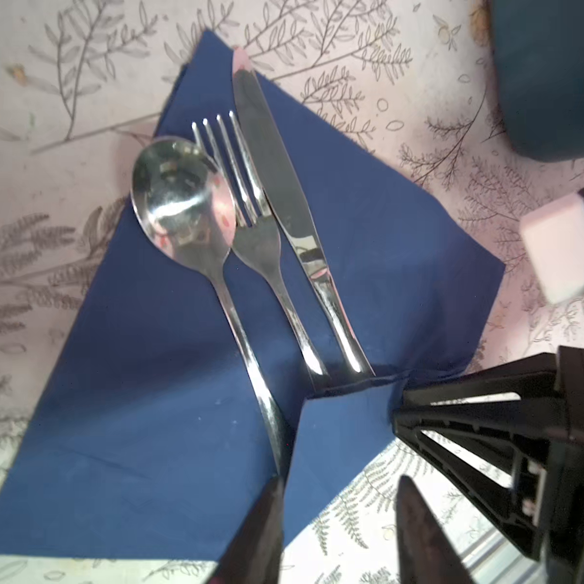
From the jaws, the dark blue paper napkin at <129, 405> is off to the left as seen in the photo.
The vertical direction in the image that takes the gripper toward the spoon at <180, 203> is up.
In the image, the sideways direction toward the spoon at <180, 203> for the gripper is left.
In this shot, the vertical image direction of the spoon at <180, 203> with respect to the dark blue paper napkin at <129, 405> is up.
